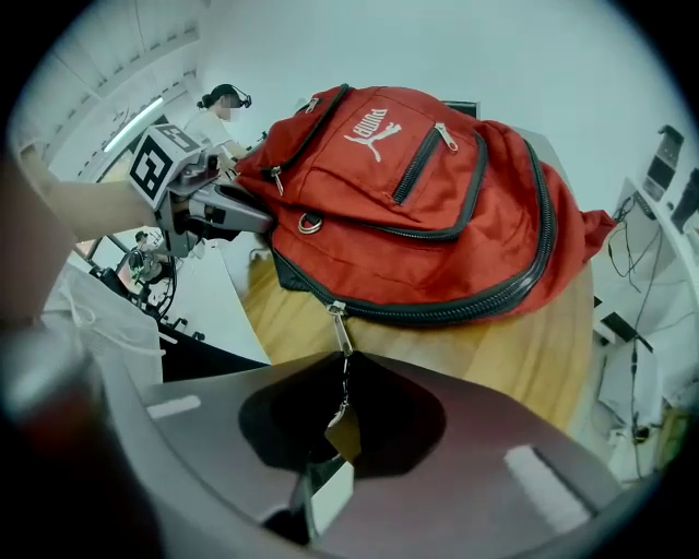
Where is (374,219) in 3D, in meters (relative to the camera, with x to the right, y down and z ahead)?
(0.021, -0.050, 0.142)

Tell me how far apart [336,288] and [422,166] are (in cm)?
15.1

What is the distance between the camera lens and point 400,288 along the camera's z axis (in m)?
0.125

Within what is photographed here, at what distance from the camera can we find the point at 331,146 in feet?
0.493

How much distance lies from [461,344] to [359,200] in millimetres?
150

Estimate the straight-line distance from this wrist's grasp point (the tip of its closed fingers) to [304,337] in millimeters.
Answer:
43

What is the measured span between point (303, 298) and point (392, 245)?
9.9 centimetres

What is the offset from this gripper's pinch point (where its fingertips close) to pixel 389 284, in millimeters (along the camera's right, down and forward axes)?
(39, -46, 24)

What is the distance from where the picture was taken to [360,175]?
147 millimetres

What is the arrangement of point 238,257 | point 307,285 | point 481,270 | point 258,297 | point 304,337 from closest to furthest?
1. point 481,270
2. point 304,337
3. point 307,285
4. point 258,297
5. point 238,257

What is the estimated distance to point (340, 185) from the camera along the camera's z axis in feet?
0.500

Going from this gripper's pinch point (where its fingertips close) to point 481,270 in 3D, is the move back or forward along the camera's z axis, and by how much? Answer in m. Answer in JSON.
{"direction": "back", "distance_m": 0.021}

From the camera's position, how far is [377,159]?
145mm

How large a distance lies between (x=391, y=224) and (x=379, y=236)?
0.018 metres

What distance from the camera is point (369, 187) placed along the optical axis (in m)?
0.148

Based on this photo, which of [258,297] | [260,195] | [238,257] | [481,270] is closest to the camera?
[481,270]

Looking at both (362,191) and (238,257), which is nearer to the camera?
(362,191)

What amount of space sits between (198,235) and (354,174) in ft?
0.688

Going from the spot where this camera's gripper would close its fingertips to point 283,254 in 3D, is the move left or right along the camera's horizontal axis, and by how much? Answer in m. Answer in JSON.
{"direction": "left", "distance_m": 0.071}

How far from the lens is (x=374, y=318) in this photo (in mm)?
122

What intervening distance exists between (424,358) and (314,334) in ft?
0.289

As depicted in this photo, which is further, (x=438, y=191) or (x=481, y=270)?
(x=438, y=191)

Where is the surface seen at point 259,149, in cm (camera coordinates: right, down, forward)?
(-14.5, -20.4, 20.6)

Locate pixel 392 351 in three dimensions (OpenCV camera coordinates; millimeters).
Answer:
(30, 54, 110)

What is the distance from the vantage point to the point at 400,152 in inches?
5.64

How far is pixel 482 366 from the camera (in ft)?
0.273

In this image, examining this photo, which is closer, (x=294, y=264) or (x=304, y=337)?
(x=304, y=337)
